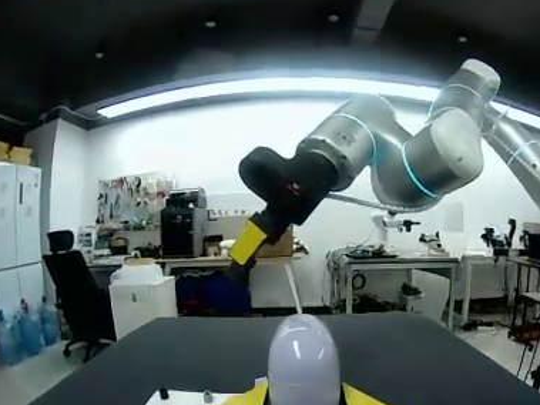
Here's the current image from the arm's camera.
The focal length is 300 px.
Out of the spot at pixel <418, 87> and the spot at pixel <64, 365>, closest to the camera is the spot at pixel <64, 365>.
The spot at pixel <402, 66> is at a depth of 2.81 meters.
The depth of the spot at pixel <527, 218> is 2.78 meters.
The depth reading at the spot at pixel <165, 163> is 3.44 meters.
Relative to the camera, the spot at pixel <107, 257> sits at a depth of 3.04 meters.
